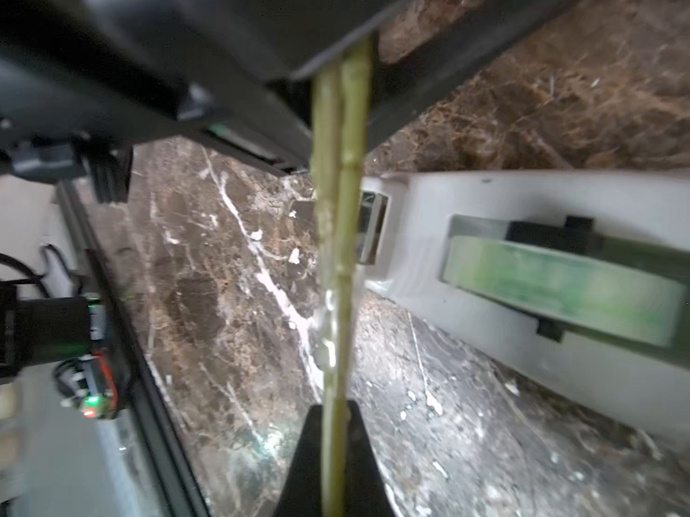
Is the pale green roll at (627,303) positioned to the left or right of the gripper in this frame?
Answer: Right.
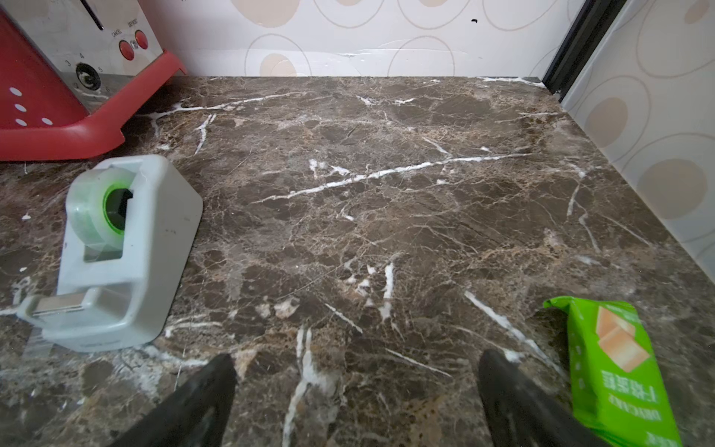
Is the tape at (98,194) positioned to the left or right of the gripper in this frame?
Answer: Left.
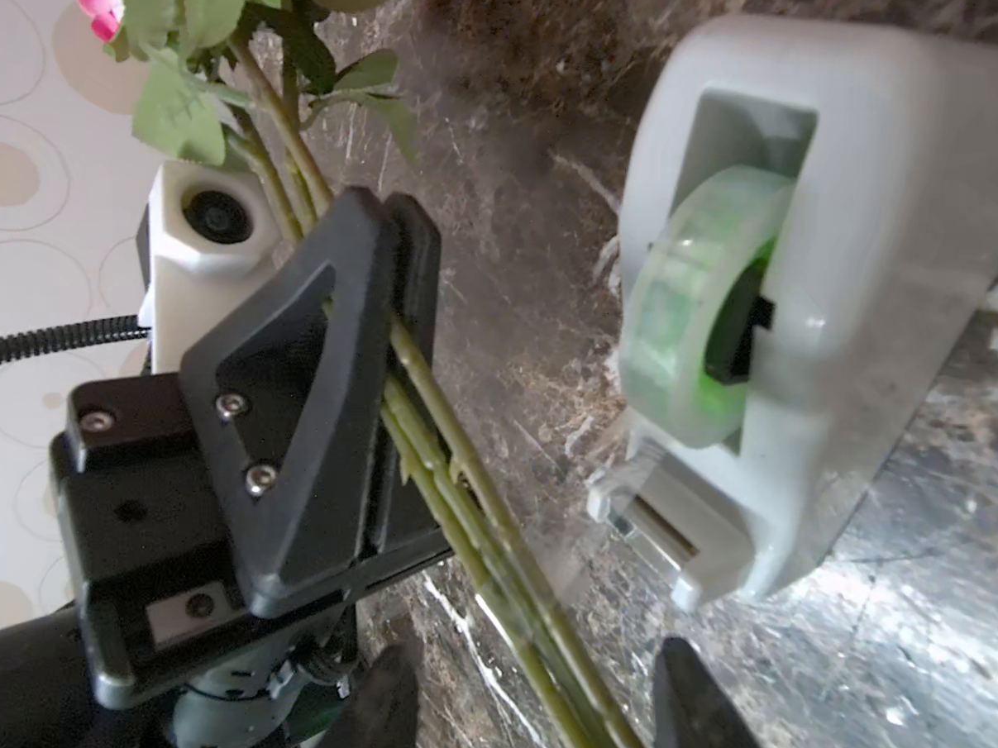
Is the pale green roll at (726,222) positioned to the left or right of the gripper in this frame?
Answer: Right.
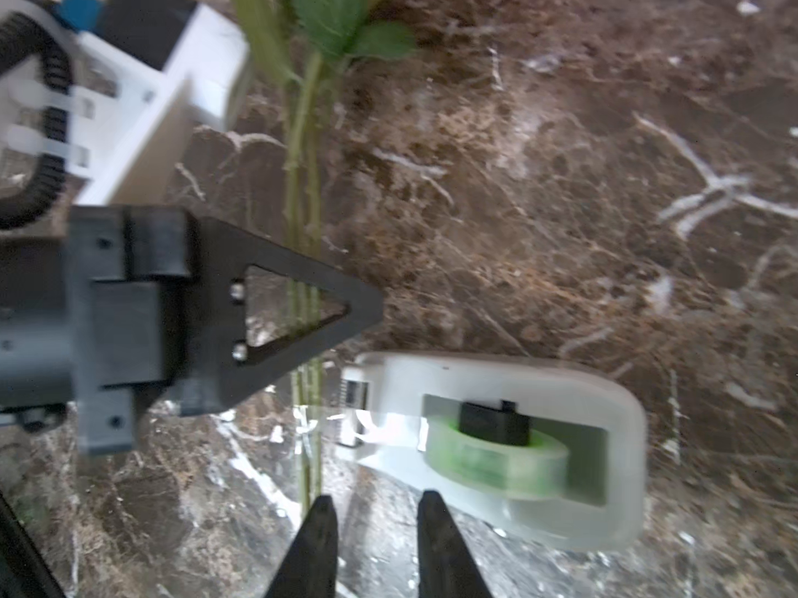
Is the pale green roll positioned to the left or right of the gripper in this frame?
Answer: Right.
